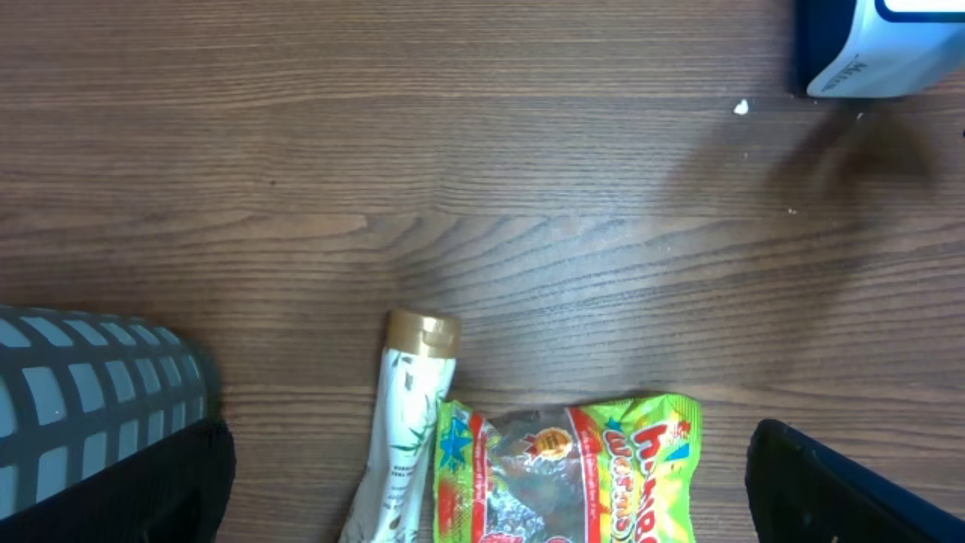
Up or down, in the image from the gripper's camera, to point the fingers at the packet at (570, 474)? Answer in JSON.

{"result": "down"}

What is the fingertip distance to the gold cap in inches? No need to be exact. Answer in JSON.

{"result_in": 8}

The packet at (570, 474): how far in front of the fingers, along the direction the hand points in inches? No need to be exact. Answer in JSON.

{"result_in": 6}

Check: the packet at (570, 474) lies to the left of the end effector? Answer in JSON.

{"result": false}

